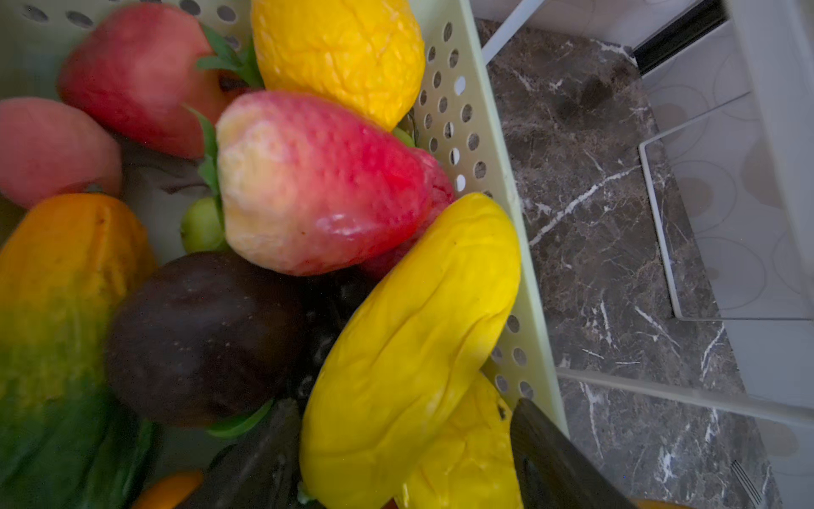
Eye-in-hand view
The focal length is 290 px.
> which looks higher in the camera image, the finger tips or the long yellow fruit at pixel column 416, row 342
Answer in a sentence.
In the camera image, the long yellow fruit at pixel column 416, row 342 appears higher than the finger tips.
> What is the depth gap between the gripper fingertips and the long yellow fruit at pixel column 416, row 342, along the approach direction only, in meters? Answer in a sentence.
The approach-axis offset between the TCP and the long yellow fruit at pixel column 416, row 342 is 0.010 m.
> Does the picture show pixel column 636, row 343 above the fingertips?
Yes.
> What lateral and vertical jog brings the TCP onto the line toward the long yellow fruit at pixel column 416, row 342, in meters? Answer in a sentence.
Getting the TCP in line with the long yellow fruit at pixel column 416, row 342 takes 0.005 m to the right and 0.022 m up.
